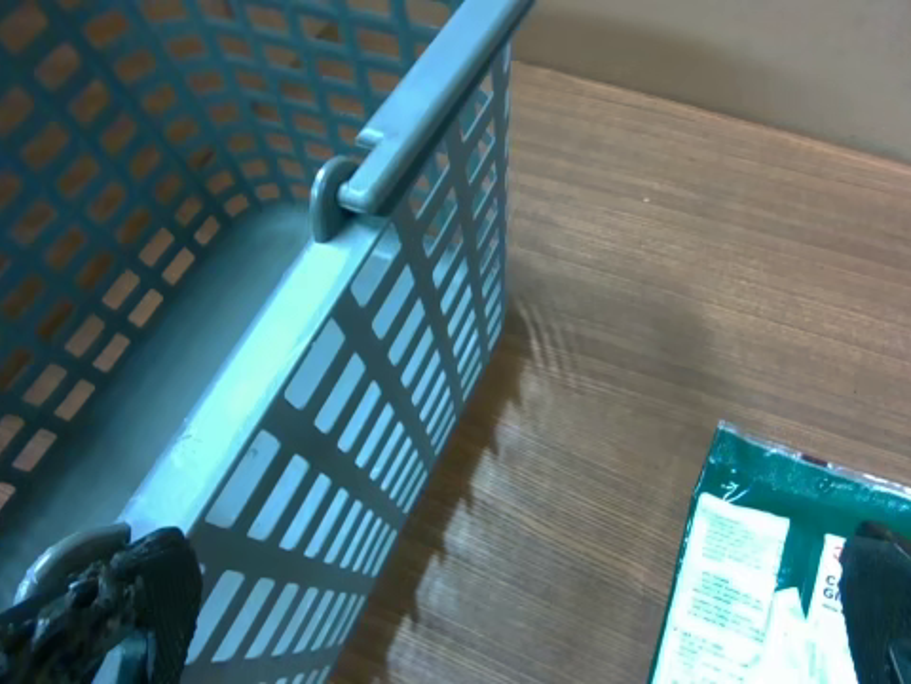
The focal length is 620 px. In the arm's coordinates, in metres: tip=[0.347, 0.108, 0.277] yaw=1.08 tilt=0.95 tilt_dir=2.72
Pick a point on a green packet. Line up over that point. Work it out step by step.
Green packet: pixel (754, 616)
Spot straight below the gripper: (568, 643)
Gap right in the image ~ 0.101 m
Gap up in the image ~ 0.012 m
Image right, in the arm's axes = (cos(yaw), sin(yaw)) = (cos(1.08), sin(1.08)) = (0.471, 0.882)
Image up, in the arm's axes = (-sin(yaw), cos(yaw)) = (-0.882, 0.471)
Move = gap right * image right + gap up * image up = 0.101 * (0.471, 0.882) + 0.012 * (-0.882, 0.471) = (0.037, 0.095) m
Target = tip + move = (0.347, 0.108) + (0.037, 0.095) = (0.384, 0.203) m
Length of the move = sqrt(0.037**2 + 0.095**2) = 0.102 m
Lined up already (within 0.02 m)? 0.102 >= 0.02, so no
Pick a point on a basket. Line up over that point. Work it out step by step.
Basket: pixel (209, 181)
Spot straight below the gripper: (568, 643)
Gap right in the image ~ -0.244 m
Gap up in the image ~ 0.294 m
Image right, in the arm's axes = (cos(yaw), sin(yaw)) = (cos(1.08), sin(1.08)) = (0.471, 0.882)
Image up, in the arm's axes = (-sin(yaw), cos(yaw)) = (-0.882, 0.471)
Move = gap right * image right + gap up * image up = -0.244 * (0.471, 0.882) + 0.294 * (-0.882, 0.471) = (-0.374, -0.077) m
Target = tip + move = (0.347, 0.108) + (-0.374, -0.077) = (-0.027, 0.031) m
Length of the move = sqrt((-0.374)**2 + (-0.077)**2) = 0.382 m
Lined up already (within 0.02 m)? 0.382 >= 0.02, so no
